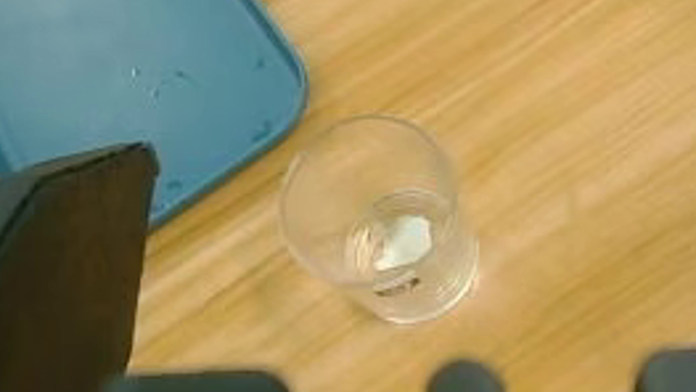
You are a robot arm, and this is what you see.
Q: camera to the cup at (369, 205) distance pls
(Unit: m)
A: 0.390 meters
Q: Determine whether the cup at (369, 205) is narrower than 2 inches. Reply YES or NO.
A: NO
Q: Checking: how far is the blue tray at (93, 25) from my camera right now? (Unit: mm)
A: 460 millimeters
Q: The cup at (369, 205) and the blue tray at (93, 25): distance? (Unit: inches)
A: 8.3 inches
